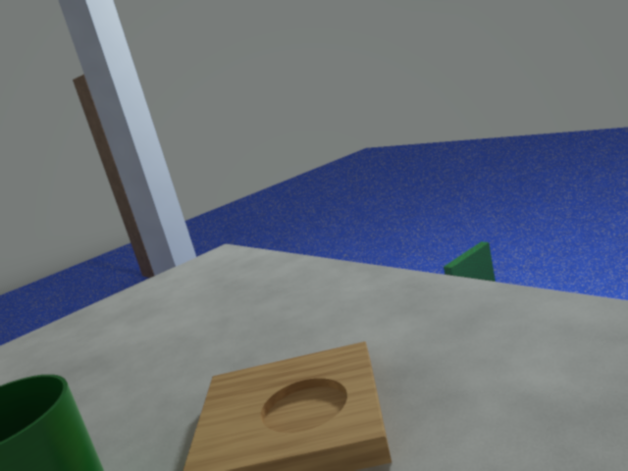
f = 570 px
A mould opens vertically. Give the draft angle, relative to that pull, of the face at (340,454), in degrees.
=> 0
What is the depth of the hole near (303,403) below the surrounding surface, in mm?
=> 5
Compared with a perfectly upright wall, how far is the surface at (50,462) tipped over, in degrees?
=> 0
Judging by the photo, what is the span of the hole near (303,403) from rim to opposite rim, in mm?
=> 38
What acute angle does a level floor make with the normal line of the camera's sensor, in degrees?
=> 16
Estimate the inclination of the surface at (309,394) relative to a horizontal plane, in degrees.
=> 0
